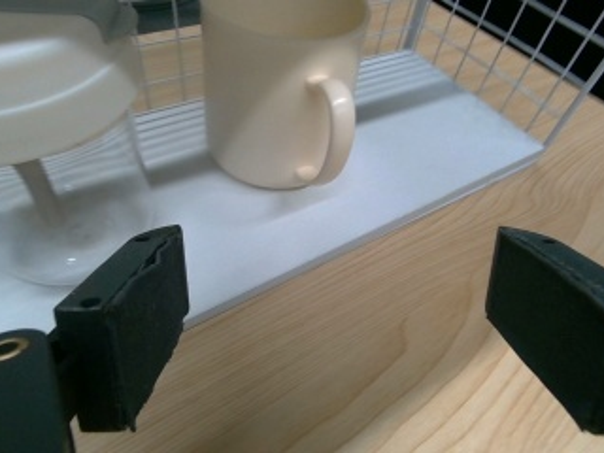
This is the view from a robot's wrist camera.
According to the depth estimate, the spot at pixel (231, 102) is 20 centimetres from the camera.
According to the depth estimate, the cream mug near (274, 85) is 18 centimetres from the camera.
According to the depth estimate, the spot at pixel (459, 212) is 27 centimetres from the camera.
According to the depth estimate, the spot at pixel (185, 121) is 27 centimetres from the camera.
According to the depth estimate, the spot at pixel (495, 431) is 19 centimetres from the camera.
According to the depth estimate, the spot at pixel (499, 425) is 19 centimetres from the camera.
